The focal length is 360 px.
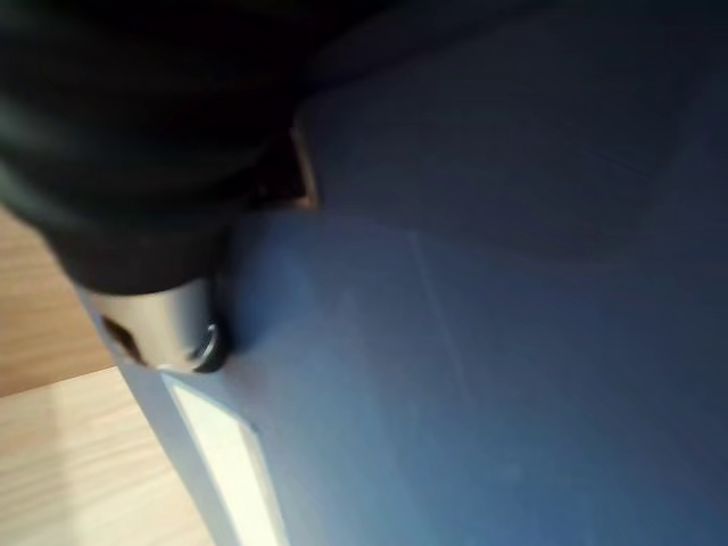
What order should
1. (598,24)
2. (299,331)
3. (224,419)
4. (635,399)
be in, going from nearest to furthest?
(598,24), (635,399), (299,331), (224,419)

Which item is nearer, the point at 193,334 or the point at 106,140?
the point at 106,140

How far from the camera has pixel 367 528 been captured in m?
0.130

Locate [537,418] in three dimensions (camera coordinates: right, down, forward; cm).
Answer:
(4.2, 2.8, 7.9)

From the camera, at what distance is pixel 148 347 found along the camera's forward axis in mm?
109

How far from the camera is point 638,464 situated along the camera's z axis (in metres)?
0.071

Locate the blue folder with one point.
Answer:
[478,342]

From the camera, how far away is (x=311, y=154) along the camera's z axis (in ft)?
0.228

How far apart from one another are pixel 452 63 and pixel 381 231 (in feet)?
0.093

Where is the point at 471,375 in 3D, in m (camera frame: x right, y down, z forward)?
(0.026, 0.018, 0.075)

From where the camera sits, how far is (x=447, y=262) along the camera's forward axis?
69 millimetres

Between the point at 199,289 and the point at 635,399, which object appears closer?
the point at 635,399

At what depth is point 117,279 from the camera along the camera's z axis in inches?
3.40

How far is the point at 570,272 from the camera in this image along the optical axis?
0.062 meters

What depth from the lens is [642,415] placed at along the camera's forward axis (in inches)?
2.61

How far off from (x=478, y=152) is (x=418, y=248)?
0.063ft

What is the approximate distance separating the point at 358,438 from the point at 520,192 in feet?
0.241

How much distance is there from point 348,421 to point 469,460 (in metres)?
0.033
